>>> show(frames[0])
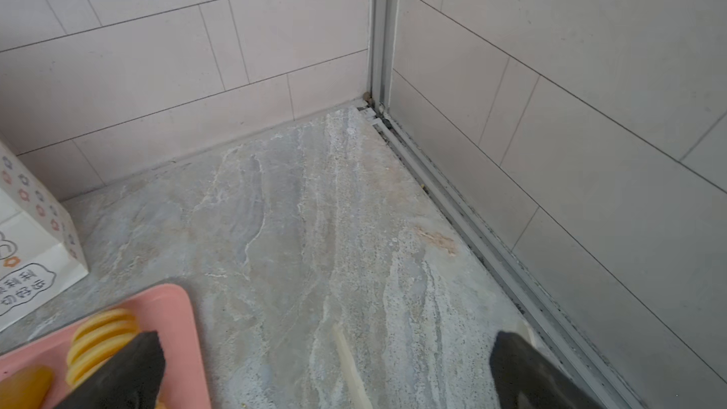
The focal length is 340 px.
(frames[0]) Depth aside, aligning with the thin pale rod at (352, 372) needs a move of 3cm to the right and 22cm down.
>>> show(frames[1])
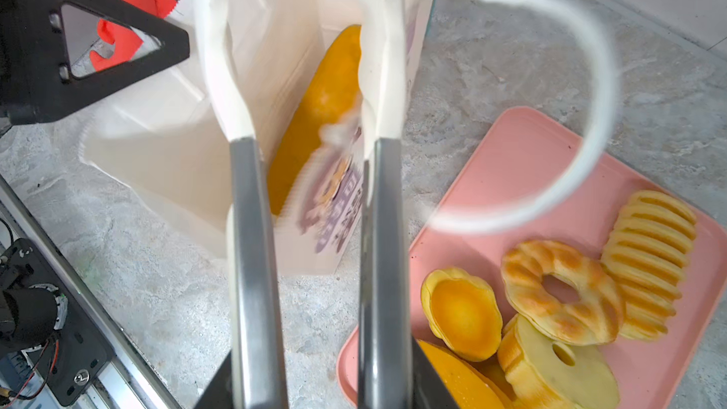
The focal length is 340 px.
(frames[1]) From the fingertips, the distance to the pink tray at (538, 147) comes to 42cm.
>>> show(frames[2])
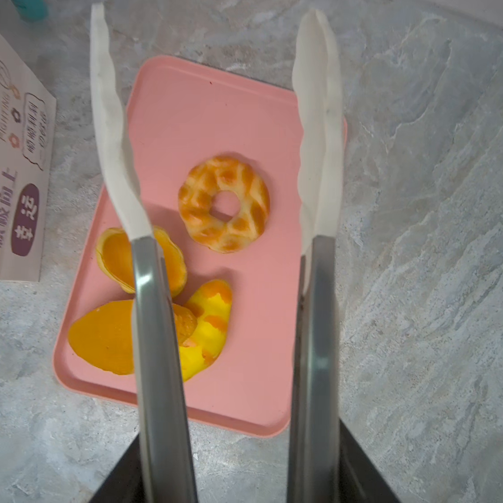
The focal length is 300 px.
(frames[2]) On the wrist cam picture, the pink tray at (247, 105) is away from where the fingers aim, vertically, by 7cm up.
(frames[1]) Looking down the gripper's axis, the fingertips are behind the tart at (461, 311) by 17cm.
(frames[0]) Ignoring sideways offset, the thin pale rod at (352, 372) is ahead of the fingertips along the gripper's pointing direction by 14cm.
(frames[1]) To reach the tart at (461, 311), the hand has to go right.
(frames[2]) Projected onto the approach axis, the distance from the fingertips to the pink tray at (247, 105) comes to 36cm.
